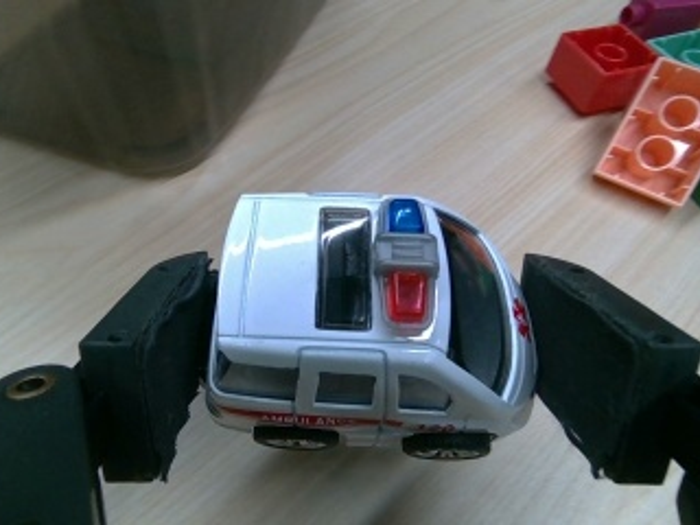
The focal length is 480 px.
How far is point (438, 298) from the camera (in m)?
0.08
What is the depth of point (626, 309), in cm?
7.1
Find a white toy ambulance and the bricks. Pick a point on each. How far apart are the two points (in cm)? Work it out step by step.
White toy ambulance: at (366, 329), depth ~ 7.4 cm
Bricks: at (677, 110), depth ~ 17.7 cm
Difference across the image ~ 14.2 cm
Depth difference = 17.7 - 7.4 = 10.3 cm
Straight-line distance = sqrt(difference across the image**2 + depth difference**2) = sqrt(14.2**2 + 10.3**2) = 17.5 cm
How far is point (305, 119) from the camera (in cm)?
20.4
